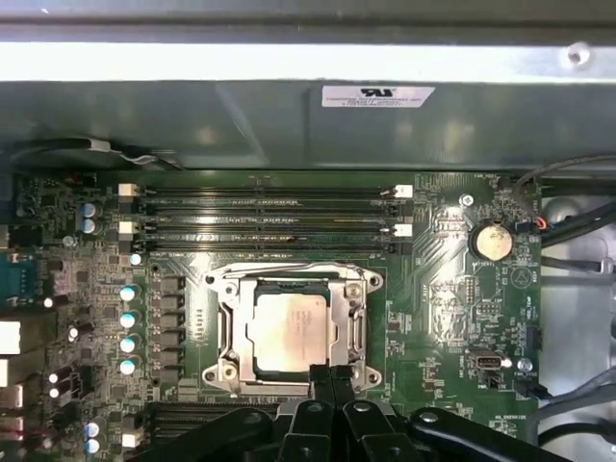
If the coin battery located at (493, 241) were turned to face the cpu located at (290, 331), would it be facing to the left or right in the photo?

left

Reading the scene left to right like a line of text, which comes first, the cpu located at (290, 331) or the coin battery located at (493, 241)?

the cpu

